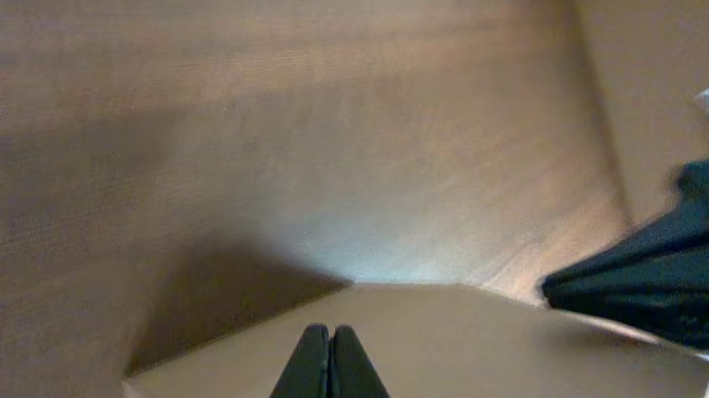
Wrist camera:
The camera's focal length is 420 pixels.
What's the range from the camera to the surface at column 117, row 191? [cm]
24.7

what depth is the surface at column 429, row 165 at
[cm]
46.1

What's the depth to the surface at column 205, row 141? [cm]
29.0

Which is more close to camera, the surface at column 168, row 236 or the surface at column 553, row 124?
surface at column 168, row 236

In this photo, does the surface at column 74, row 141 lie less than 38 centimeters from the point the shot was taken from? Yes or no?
yes

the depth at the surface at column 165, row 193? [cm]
26.6

